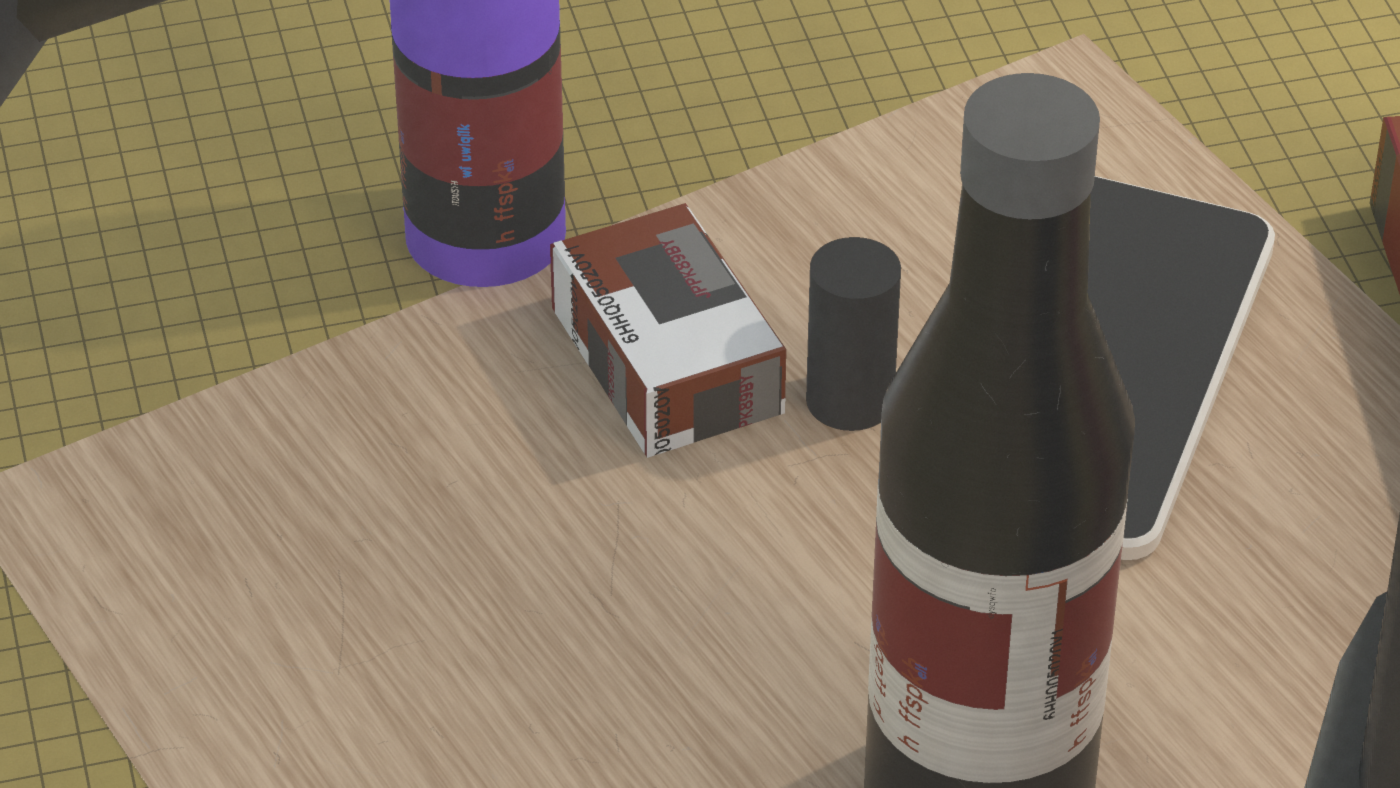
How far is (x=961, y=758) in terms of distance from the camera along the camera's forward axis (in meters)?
0.979

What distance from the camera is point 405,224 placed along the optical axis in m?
1.180

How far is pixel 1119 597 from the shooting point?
1.083 meters

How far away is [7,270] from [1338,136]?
1.340ft

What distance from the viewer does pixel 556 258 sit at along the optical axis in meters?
1.145

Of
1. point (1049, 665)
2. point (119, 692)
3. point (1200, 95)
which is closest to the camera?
point (1049, 665)

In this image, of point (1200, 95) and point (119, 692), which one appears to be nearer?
point (119, 692)

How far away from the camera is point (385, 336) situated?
3.797 ft

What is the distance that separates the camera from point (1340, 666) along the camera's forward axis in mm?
883

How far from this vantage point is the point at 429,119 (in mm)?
1132

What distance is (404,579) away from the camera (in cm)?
108.8

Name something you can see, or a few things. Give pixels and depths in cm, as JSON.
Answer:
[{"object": "bottle", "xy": [1003, 476], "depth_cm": 91.2}, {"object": "box", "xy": [668, 329], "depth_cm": 112.0}]

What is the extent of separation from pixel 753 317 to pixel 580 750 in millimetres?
149

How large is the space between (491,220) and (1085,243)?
0.303 metres

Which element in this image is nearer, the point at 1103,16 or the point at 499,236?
the point at 499,236

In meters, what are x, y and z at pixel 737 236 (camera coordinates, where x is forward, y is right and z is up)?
(1.189, 0.011, 0.047)

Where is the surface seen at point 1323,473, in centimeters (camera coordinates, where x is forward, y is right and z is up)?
(111.8, 17.6, -2.2)

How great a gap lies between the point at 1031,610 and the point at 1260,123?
0.331m
